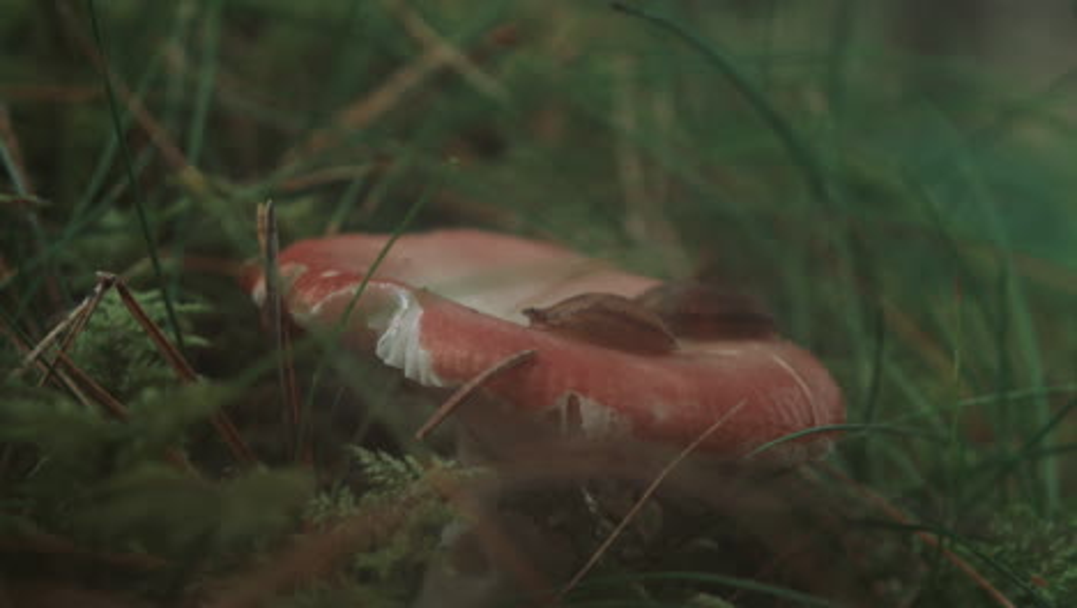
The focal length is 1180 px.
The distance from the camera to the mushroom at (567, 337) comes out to 168 millimetres.
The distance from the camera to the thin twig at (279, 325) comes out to 174 millimetres.
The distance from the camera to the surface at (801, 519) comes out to 209 millimetres.
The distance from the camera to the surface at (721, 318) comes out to 193 millimetres.
